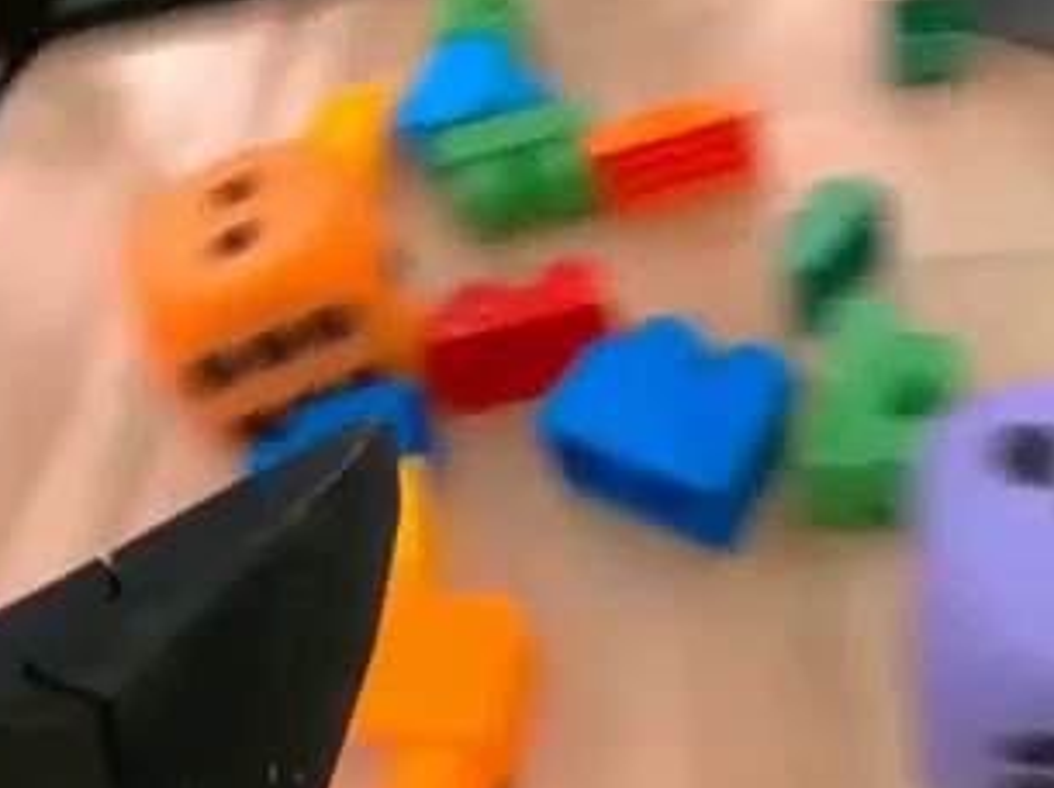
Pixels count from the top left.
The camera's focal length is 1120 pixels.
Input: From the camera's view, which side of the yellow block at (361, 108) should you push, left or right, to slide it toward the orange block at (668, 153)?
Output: Left
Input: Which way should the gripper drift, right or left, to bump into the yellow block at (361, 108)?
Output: Left
